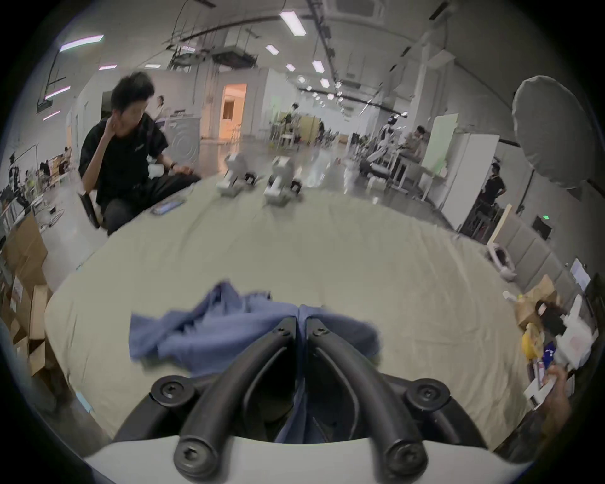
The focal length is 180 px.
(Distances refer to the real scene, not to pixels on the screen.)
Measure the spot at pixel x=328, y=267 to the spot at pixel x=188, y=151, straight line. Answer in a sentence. distance from the spot at pixel x=328, y=267 to the spot at pixel x=188, y=151 is roughly 227.8 centimetres
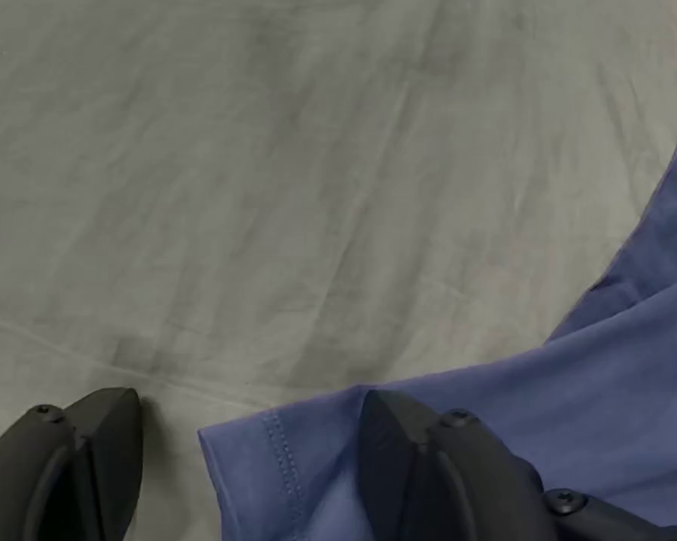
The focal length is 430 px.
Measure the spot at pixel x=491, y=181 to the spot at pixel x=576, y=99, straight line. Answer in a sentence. distance from the spot at pixel x=491, y=181 to the spot at pixel x=576, y=99 is roughly 7.8 centimetres
